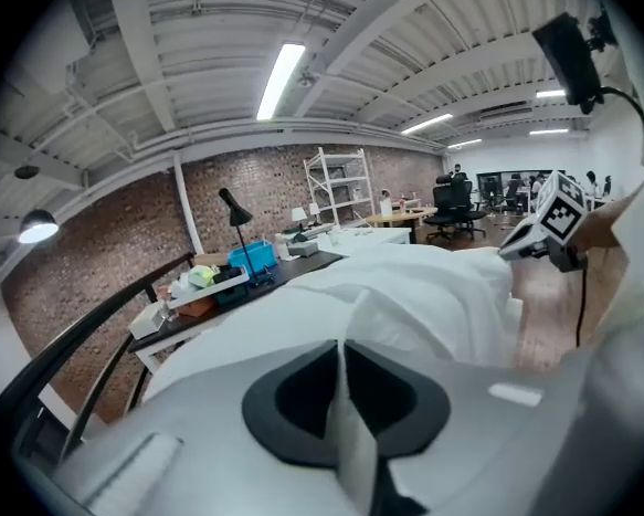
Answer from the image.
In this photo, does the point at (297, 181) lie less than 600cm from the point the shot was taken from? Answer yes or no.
yes
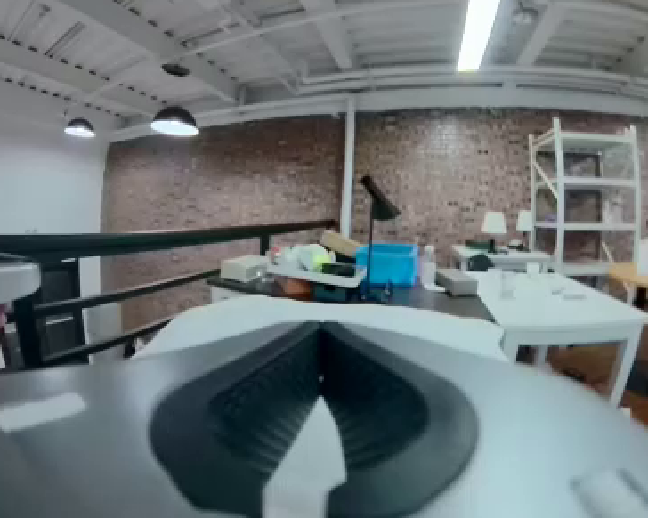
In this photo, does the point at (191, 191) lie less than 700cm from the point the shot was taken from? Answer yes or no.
yes
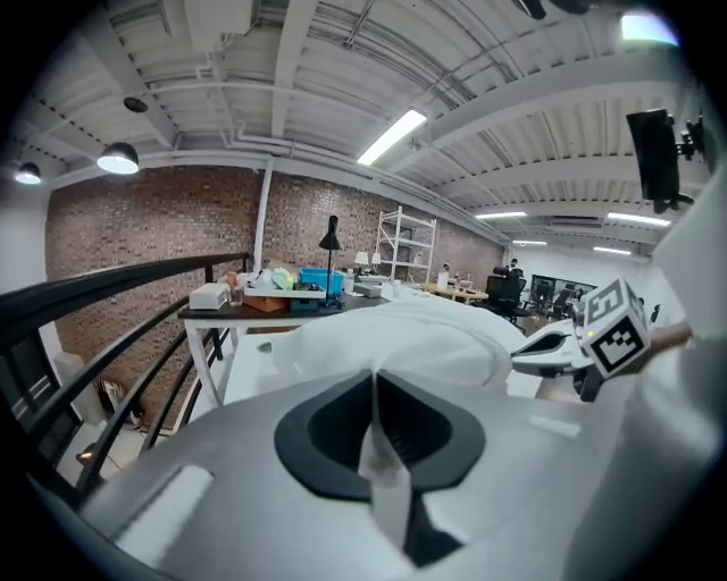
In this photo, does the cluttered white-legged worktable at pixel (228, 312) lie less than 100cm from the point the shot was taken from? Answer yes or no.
yes
